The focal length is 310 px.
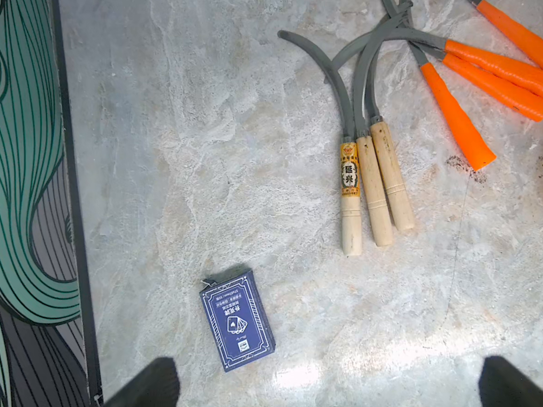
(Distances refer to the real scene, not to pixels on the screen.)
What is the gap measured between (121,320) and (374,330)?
0.306 meters

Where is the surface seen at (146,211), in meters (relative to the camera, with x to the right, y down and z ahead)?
(-0.148, 0.009, 0.417)

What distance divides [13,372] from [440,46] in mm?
596

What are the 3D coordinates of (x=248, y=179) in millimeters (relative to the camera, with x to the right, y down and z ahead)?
(-25, -28, 400)

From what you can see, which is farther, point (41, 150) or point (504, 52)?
point (41, 150)

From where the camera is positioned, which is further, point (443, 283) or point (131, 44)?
point (131, 44)

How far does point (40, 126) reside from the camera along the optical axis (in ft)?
1.505

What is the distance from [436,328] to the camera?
357mm

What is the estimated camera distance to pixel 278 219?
393mm

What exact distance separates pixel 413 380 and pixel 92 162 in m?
0.470

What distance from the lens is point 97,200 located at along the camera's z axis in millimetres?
427

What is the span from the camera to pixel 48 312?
1.412 ft

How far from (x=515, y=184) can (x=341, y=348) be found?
296 mm

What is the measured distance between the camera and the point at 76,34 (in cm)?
44.2

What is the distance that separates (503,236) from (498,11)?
27.9 centimetres

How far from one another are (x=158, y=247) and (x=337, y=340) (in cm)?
24.4

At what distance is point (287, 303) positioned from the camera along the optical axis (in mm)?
386

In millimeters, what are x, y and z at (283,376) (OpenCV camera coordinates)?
(19, 195, 383)

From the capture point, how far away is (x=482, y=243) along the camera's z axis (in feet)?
1.156

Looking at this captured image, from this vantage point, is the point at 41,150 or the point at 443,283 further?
the point at 41,150

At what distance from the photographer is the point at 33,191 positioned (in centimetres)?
43.4
